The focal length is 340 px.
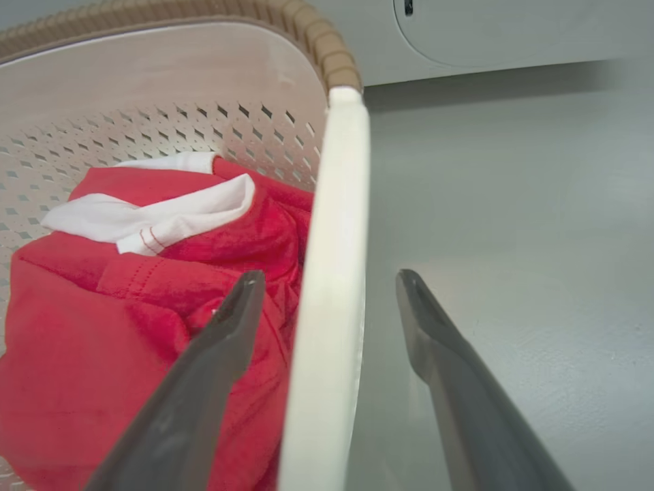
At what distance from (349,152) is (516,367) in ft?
0.523

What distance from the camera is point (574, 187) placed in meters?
0.198

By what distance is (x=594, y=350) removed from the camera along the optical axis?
16.3 centimetres

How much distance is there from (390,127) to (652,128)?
16.4 centimetres

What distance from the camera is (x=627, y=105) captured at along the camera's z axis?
0.207m

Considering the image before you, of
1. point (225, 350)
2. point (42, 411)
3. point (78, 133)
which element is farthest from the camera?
point (78, 133)

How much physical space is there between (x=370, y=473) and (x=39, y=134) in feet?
0.887

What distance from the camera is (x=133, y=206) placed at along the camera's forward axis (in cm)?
17.6

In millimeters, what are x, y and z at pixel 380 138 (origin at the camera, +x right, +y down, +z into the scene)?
(39, -79, 252)

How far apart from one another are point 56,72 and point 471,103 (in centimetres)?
24.3

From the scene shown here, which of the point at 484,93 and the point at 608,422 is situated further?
the point at 484,93

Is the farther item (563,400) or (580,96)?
(580,96)

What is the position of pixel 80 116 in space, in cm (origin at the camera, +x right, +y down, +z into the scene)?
(-13.0, -6.8, 18.5)

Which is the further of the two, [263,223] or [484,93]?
[484,93]

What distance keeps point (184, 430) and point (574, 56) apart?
29.2 cm

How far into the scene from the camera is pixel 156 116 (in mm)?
184

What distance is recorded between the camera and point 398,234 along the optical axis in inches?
8.63

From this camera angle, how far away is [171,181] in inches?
7.27

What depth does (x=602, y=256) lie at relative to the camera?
0.178 m

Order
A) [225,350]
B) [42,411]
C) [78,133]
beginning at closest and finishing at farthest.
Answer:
[225,350] < [42,411] < [78,133]

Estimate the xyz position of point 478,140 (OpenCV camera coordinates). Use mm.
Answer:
(103, -72, 229)

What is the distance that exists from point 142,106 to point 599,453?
284 millimetres

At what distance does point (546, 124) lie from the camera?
219 mm
